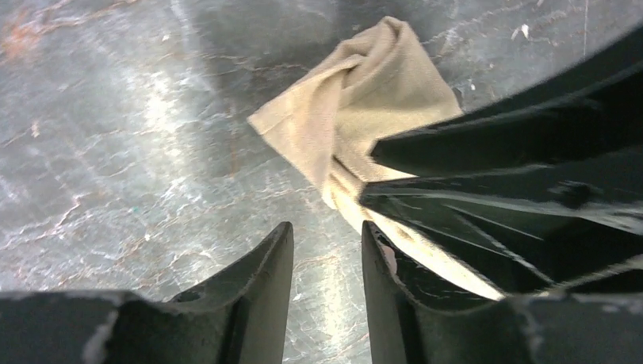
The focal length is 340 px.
**distance from camera to the worktop located at (108, 151)? Use a full sentence.**
Relative to the camera, the worktop located at (108, 151) sits at a depth of 6.5 inches.

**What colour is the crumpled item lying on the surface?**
Beige or tan

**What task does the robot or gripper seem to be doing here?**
Handling or folding a cloth

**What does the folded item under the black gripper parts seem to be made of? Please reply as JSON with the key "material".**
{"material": "fabric"}

